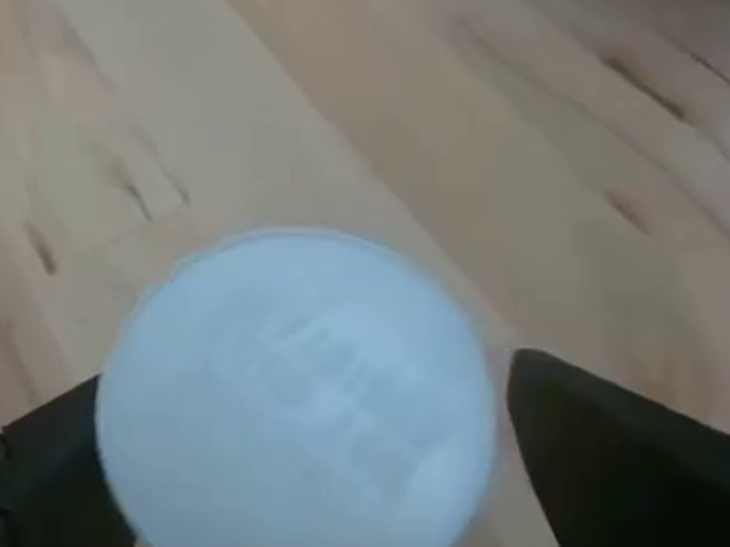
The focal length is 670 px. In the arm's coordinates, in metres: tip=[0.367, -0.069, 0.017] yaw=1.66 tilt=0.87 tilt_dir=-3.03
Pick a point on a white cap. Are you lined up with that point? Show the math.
White cap: at (300, 416)
Where the gripper would land if lowered vertically: (341, 378)
Offset right in the picture ≈ -0.007 m
Offset up in the picture ≈ -0.016 m
Picture right, in the arm's axes = (cos(yaw), sin(yaw)) = (cos(1.66), sin(1.66)) = (-0.089, 0.996)
Picture up, in the arm's axes = (-sin(yaw), cos(yaw)) = (-0.996, -0.089)
Move = offset right · picture right + offset up · picture up = -0.007 · (-0.089, 0.996) + (-0.016) · (-0.996, -0.089) = (0.017, -0.006) m
Goal = tip + move = (0.367, -0.069) + (0.017, -0.006) = (0.384, -0.075) m
Length of the move = √(0.017² + (-0.006)²) = 0.018 m
Lined up (within 0.02 m)? 0.018 < 0.02, so yes
